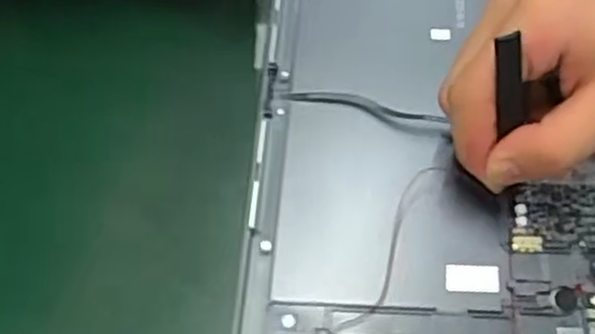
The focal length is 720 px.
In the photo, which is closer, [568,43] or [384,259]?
[568,43]

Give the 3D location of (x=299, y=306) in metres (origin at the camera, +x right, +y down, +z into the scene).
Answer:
(0.001, 0.054, 0.284)

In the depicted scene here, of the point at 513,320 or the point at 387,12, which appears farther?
the point at 387,12

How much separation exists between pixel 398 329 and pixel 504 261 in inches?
2.02

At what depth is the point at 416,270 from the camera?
11.30 inches

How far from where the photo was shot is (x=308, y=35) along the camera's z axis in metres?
0.336

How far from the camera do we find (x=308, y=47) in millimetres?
333

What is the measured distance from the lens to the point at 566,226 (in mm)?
287

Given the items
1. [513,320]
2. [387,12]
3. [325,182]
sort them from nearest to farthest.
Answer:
[513,320] → [325,182] → [387,12]

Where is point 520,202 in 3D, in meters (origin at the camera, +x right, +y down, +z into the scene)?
(0.093, 0.015, 0.293)

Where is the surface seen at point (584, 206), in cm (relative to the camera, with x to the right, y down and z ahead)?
(12.0, 1.7, 29.0)

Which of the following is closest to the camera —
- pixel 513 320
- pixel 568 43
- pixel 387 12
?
pixel 568 43

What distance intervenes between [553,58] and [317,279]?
0.125 meters

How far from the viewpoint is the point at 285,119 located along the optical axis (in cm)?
31.6

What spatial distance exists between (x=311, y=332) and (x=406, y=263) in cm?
4.6

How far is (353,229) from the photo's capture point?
0.976 feet

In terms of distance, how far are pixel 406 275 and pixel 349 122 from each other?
0.244 feet

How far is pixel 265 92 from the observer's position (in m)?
0.326

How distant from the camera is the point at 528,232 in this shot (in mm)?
287

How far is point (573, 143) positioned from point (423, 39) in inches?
4.18

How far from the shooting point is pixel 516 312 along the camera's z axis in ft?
0.903

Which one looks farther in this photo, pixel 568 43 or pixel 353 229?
pixel 353 229

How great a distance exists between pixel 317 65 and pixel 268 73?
0.022 meters
